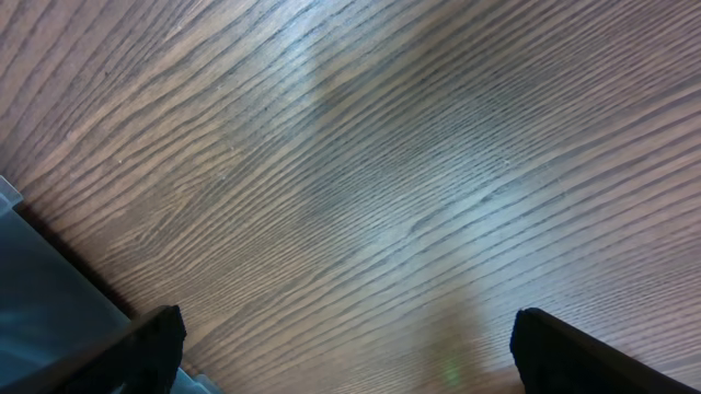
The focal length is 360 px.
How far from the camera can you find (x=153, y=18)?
17.6 cm

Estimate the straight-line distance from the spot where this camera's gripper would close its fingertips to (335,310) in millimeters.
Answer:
183

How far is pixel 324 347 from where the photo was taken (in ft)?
0.961

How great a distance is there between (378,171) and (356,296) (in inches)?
4.06

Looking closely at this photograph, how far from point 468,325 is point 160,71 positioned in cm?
26.3

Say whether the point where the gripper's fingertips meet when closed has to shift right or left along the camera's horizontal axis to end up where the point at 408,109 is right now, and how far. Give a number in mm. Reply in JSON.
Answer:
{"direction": "right", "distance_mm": 32}

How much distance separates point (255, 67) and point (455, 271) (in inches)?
7.03

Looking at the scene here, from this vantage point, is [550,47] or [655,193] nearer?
[550,47]

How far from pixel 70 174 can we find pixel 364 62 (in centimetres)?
20.2

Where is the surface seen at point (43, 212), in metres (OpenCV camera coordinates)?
(-0.214, 0.012, 0.247)

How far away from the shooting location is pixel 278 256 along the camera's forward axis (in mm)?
248

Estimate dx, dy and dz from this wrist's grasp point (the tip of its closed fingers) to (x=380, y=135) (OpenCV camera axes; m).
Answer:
(0.019, -0.068, 0.102)

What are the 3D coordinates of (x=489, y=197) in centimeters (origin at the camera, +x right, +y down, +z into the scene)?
(8.4, 0.1, 21.0)

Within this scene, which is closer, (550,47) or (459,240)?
(550,47)

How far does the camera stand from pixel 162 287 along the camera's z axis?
274 mm

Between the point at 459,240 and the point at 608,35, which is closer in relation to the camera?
the point at 608,35

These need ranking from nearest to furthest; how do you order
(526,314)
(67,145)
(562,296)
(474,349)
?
(526,314) < (67,145) < (562,296) < (474,349)

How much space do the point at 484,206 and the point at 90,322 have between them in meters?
0.278

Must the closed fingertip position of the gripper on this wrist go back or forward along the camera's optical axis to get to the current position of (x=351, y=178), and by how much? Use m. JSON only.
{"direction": "forward", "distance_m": 0.117}

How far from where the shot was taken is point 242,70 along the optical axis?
0.186 metres

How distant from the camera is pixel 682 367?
0.267 metres

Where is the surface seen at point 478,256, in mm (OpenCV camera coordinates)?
(86, 40, 233)

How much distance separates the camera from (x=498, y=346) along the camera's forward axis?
10.79 inches

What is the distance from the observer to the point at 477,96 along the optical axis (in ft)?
0.597

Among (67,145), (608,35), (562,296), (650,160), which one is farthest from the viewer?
(562,296)

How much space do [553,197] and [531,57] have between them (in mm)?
83

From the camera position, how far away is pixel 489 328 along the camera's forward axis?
265 mm
